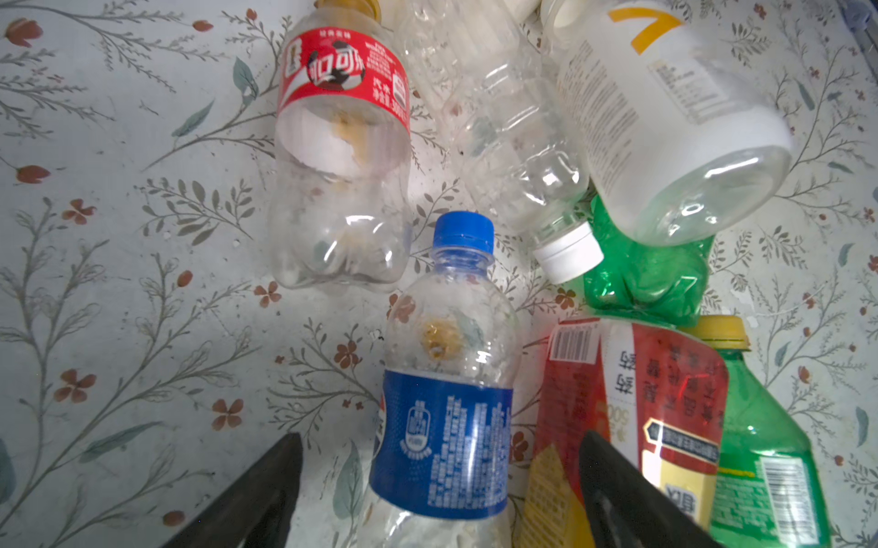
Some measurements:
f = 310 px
To keep a napkin apart from the green-printed label at pixel (769, 497), which side of the photo, left or right, should it be placed on? Answer: left
Hooking the white label at pixel (784, 471) and towing it rightward across the picture would take it which way, away from the centre or toward the centre? Answer: away from the centre
If this photo were mirrored side-to-side, on which side of centre would the green-printed label at pixel (769, 497) be: right or left? Answer: left
If the white label at pixel (784, 471) were knocked directly away from the blue-labelled bottle at pixel (434, 501), would it slide toward the right or left edge of the picture? Answer: right
